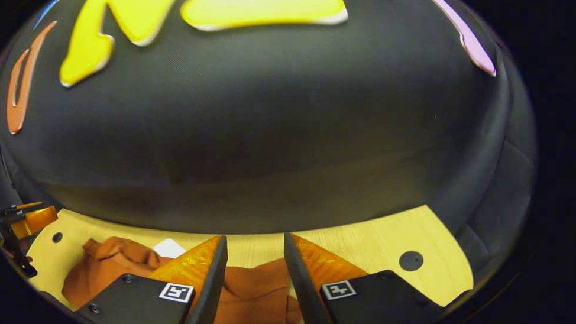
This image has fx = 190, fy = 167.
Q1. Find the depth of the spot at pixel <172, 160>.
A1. Its depth is about 18.0 centimetres.

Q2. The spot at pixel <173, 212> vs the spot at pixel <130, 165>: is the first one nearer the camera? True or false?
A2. False.

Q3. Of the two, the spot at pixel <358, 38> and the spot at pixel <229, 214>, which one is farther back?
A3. The spot at pixel <229, 214>, I'd say.

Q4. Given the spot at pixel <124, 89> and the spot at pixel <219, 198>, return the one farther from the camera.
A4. That would be the spot at pixel <219, 198>.

